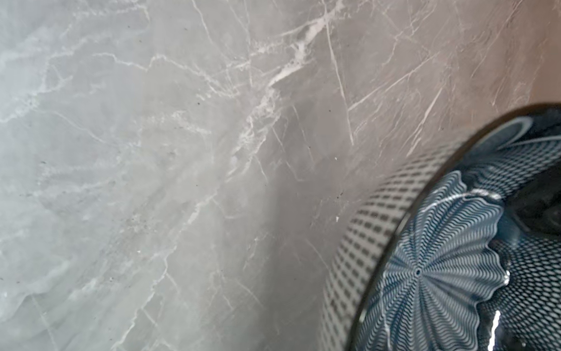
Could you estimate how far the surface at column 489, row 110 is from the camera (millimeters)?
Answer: 265 mm.
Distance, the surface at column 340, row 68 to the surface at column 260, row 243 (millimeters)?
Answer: 110 mm.
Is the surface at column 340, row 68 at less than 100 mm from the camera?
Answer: No.
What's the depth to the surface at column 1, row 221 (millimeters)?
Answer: 156 mm.
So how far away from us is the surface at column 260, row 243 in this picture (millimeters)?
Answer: 196 mm.
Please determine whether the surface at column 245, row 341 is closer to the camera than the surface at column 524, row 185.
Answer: No.
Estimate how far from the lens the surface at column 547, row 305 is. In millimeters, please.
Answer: 109 mm.
